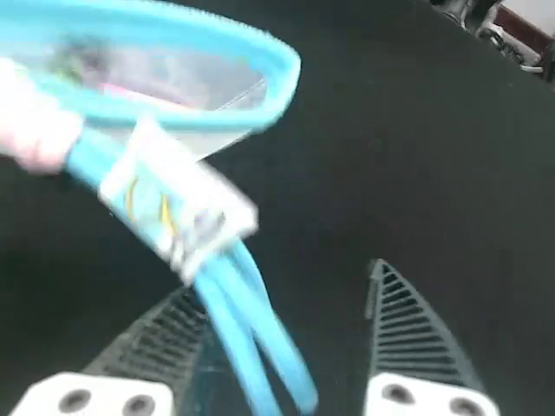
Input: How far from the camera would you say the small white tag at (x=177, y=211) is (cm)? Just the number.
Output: 10.2
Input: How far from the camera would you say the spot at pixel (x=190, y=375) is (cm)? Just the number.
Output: 8.2
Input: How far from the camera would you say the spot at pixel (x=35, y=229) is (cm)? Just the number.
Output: 28.4
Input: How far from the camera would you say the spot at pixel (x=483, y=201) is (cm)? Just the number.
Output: 36.1
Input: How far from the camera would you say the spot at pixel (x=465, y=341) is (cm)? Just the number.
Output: 31.5
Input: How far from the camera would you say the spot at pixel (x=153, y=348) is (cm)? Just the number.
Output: 8.5
